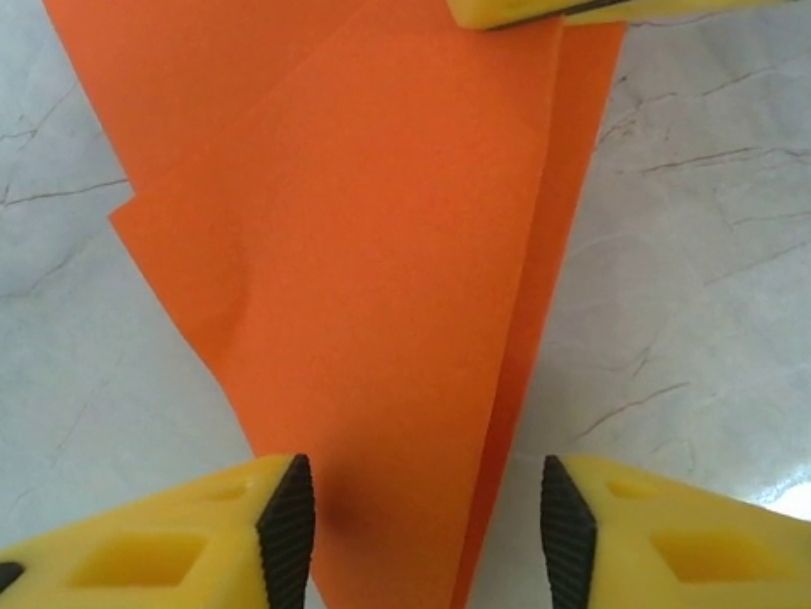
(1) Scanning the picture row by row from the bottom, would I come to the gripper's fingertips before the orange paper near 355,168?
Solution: yes
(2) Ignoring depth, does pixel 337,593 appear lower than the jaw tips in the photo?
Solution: yes
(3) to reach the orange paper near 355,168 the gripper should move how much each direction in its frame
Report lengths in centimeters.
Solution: 1.1 to the left, 3.5 up, 3.2 forward
